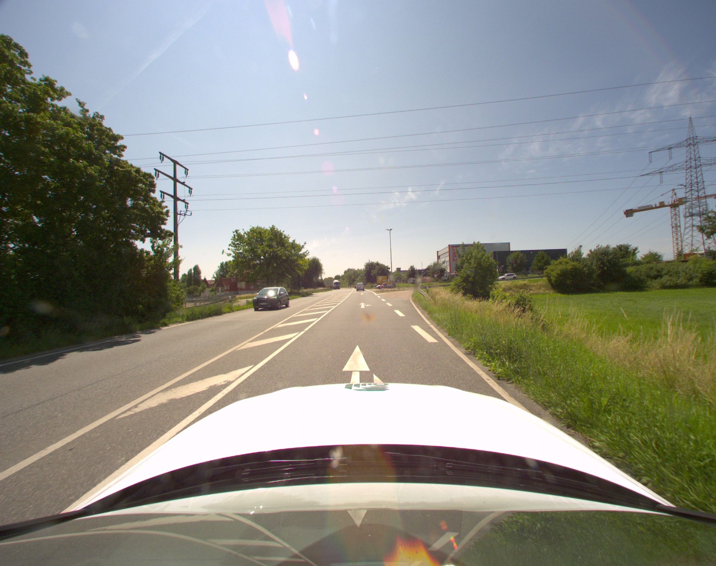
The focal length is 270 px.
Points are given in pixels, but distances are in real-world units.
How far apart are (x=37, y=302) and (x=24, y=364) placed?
426 cm

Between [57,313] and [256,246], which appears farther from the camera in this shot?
[256,246]

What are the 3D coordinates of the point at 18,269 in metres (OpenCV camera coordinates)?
(-10.16, -0.34, 7.90)

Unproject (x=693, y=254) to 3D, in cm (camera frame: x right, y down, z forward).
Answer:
(7033, -572, 5705)

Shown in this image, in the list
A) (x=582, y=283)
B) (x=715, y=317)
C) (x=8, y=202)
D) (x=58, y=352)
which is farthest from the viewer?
(x=582, y=283)

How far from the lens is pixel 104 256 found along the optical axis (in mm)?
10797

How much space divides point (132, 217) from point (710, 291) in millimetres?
67836

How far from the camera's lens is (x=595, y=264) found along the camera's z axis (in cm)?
5135

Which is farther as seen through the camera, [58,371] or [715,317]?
[715,317]

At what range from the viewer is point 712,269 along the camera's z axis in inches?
1819

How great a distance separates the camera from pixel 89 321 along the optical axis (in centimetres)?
946

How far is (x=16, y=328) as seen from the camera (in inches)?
303

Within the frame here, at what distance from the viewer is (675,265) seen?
49568mm

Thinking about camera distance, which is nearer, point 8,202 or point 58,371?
point 58,371

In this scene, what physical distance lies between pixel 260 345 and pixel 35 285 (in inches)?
314

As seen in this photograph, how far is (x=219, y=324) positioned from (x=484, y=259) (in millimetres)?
43052

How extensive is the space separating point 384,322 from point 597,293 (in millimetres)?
47486

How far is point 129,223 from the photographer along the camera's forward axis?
10843mm

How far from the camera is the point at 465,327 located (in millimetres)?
6816

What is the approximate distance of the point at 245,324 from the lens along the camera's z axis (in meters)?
11.0

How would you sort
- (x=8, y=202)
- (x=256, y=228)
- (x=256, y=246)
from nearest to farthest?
(x=8, y=202)
(x=256, y=246)
(x=256, y=228)

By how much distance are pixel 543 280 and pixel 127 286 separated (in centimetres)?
6128

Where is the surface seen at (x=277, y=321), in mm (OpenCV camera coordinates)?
(-3735, 1723, 11705)
